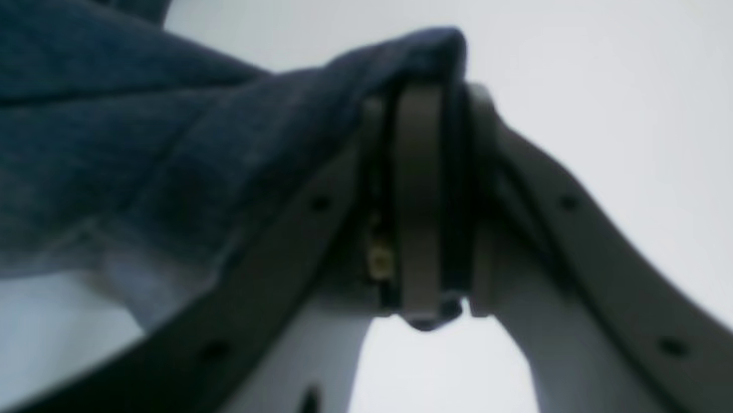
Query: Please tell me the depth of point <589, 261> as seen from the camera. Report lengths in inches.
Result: 2.7 inches
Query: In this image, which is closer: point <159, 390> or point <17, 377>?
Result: point <159, 390>
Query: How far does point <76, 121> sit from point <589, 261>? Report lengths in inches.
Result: 4.9 inches
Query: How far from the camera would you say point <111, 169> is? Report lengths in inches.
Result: 5.5 inches
